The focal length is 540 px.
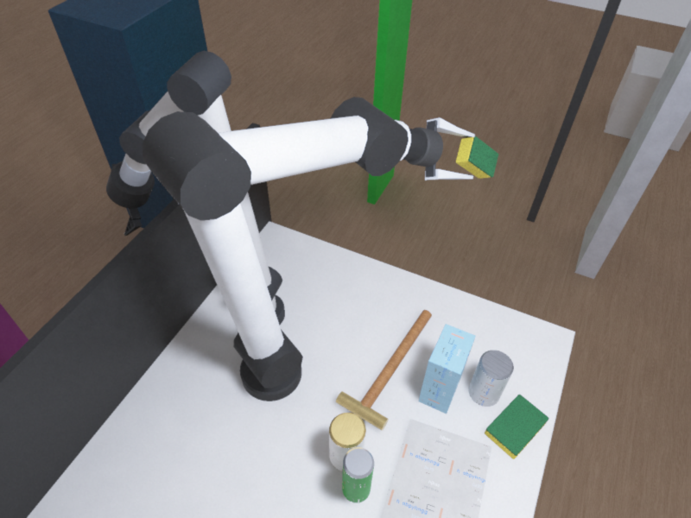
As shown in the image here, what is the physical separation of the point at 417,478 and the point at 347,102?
0.700 meters

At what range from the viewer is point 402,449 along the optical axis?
104.2 centimetres

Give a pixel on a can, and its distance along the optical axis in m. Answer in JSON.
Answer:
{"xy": [345, 437], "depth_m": 0.940}

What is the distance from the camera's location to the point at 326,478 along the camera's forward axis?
101.2 cm

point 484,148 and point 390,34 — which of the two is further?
point 390,34

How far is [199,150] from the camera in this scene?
0.631 meters

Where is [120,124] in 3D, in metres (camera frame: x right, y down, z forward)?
(-0.905, -0.540, 2.156)

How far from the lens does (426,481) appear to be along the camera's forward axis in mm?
1002

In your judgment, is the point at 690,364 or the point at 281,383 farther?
the point at 690,364

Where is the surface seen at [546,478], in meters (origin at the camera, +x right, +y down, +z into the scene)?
(0.706, 0.772, 1.884)

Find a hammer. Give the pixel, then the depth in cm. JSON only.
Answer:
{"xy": [383, 378], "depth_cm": 112.5}

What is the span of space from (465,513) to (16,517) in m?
0.790

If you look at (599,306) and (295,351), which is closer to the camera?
(295,351)

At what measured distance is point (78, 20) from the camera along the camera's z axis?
72.90 inches

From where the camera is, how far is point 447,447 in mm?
1046

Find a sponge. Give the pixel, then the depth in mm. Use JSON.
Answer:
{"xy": [516, 426], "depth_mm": 1060}

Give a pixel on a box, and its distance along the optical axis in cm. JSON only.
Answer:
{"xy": [446, 368], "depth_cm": 98.6}

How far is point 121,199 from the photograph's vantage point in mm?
1063

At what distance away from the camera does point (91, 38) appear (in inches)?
74.16

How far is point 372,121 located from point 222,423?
66.0cm

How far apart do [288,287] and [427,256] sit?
1.367 m
